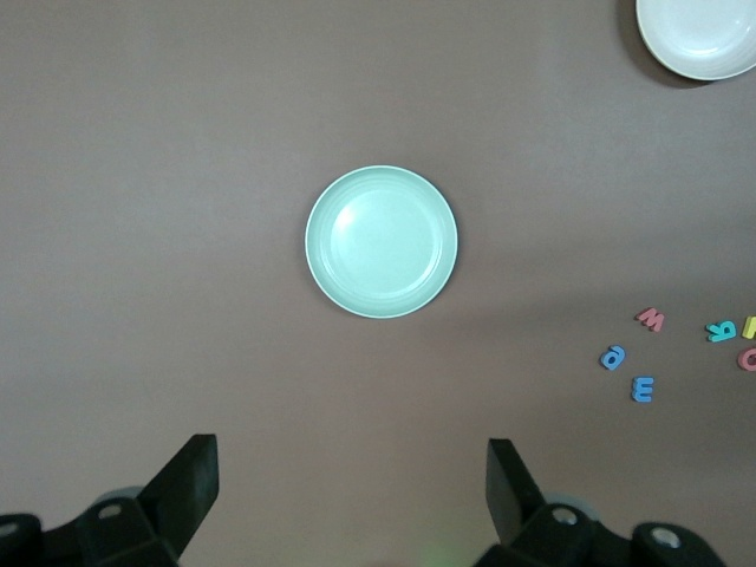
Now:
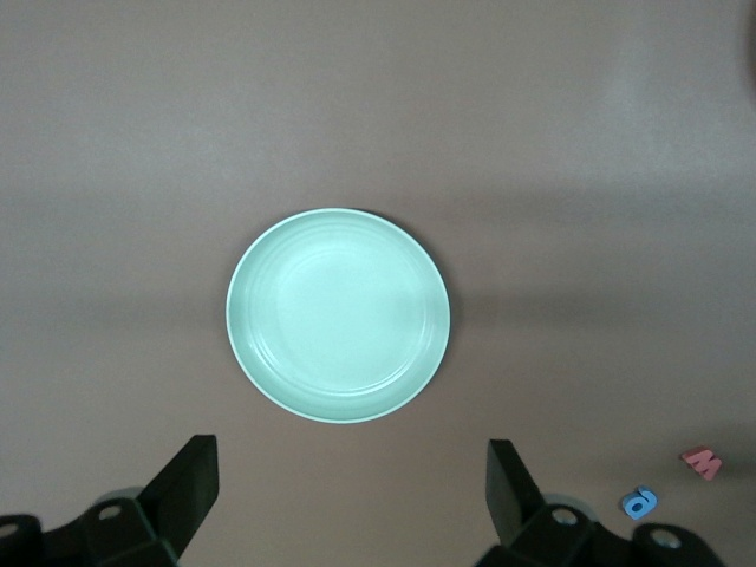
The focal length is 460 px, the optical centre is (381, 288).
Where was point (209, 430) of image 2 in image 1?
[296, 343]
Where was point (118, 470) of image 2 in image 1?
[232, 385]
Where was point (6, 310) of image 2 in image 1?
[149, 272]
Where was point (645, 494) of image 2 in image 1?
[616, 349]
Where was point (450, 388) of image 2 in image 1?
[464, 286]
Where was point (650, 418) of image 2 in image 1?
[608, 291]
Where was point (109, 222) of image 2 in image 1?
[218, 200]
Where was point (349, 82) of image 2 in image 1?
[369, 86]
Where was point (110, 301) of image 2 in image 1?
[221, 256]
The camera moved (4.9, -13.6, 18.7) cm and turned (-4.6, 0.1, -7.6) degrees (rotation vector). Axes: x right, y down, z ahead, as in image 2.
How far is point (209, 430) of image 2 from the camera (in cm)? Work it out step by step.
Match in image 1: (296, 343)
Lens distortion: small
Without the rotation = (296, 343) rotated by (4.6, -0.1, 7.6) degrees = (292, 294)
Parallax in y = 294 - 430 = -136 px
Pixels from centre = 294 - 288 = 6 px
Depth = (focal length · move down - pixels from centre · move ahead) / parallax = (460 · (-13.6) - 6 · 18.7) / (-136) = (-6256 - 112.2) / (-136) = -6368.2 / (-136) = 46.8 cm
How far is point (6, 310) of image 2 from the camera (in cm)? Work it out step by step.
Match in image 1: (149, 272)
Lens distortion: small
Without the rotation = (149, 272) rotated by (4.6, -0.1, 7.6) degrees = (153, 204)
Parallax in x = 153 - 6 = 147 px
Pixels from centre = 153 - 381 = -228 px
Depth = (focal length · move right - pixels from centre · move ahead) / parallax = (460 · 4.9 - (-228) · 18.7) / 147 = (2254 - (-4263.6)) / 147 = 6517.6 / 147 = 44.3 cm
